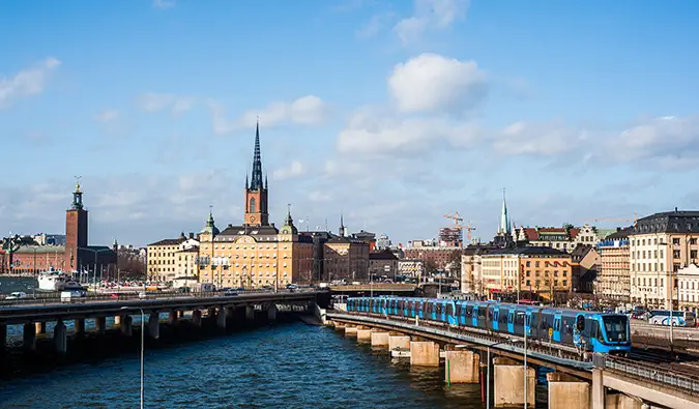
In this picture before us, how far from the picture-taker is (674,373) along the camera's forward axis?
2046 inches

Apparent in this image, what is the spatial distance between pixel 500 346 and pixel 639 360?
541 inches

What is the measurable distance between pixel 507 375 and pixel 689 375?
62.5ft

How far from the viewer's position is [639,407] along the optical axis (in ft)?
179

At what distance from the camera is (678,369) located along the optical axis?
60406 mm

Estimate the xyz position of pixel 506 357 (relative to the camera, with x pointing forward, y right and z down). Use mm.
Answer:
(73062, 13097, 12752)

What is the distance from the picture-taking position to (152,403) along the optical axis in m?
73.9

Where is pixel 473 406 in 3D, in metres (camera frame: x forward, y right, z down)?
(71.25, 10.08, 16.39)

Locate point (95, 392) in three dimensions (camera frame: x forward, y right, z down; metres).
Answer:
(77.44, -22.37, 16.62)

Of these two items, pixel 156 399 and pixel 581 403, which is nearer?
pixel 581 403

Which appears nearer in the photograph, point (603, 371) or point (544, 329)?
point (603, 371)

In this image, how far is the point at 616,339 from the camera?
61.9 meters

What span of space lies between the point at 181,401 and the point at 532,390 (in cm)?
2952

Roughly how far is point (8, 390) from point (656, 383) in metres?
54.4

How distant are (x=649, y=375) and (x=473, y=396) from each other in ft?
83.1

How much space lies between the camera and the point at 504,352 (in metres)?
72.4

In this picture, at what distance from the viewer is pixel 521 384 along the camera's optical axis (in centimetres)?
6969

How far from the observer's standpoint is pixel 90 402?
7294 cm

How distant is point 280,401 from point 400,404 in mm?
10697

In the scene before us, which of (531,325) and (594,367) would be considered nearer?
(594,367)

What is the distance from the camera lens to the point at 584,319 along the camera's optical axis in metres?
64.2
